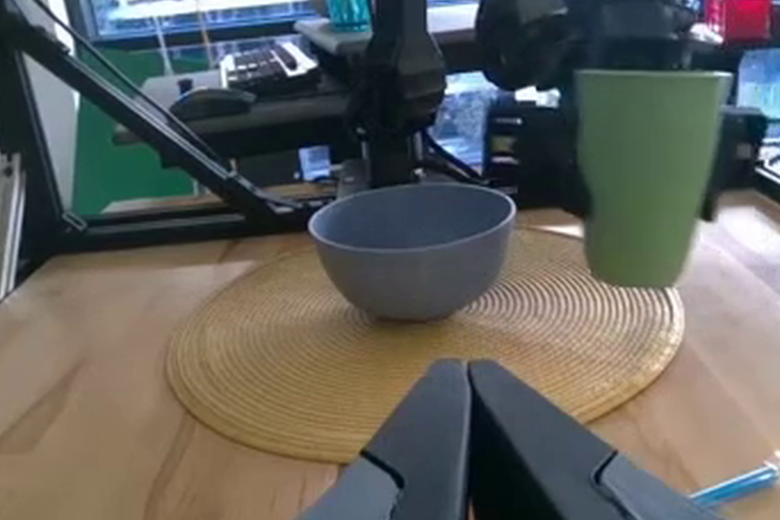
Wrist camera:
- What's the camera depth reading for the grey-blue bowl at <423, 279>?
- 47.2 cm
- Give me the width of the green cup at <646, 110>, please.
- 6.6 cm
- Along the viewing direction, how far away is the green cup at <646, 110>?
- 39.3 cm
- The green cup at <646, 110>: how long?
- 11.8 cm
- Roughly how far is the grey-blue bowl at <423, 279> from the green cup at <646, 110> in the actual scene?
- 16.8 cm
